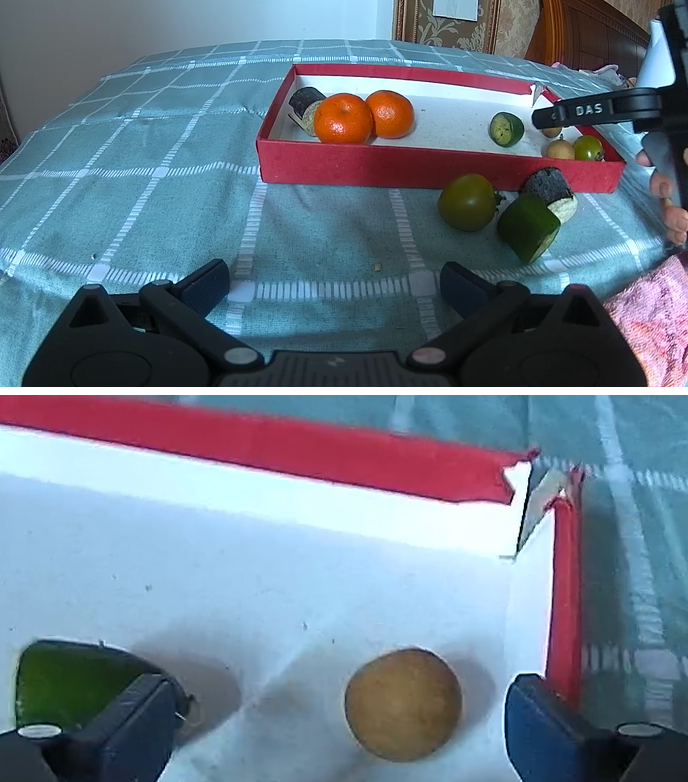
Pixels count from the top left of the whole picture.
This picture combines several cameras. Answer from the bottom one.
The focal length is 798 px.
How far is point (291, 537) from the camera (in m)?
0.242
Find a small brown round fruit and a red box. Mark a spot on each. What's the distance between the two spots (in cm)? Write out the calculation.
Small brown round fruit: pixel (405, 705), depth ≈ 17.0 cm
Red box: pixel (158, 421), depth ≈ 24.7 cm
Gap across the image ≈ 10.0 cm
Depth gap = 24.7 − 17.0 = 7.7 cm
Straight-line distance = √(gap across the image² + depth gap²) = √(10.0² + 7.7²) = 12.6 cm
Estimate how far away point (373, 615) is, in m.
0.218
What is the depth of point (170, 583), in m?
0.225
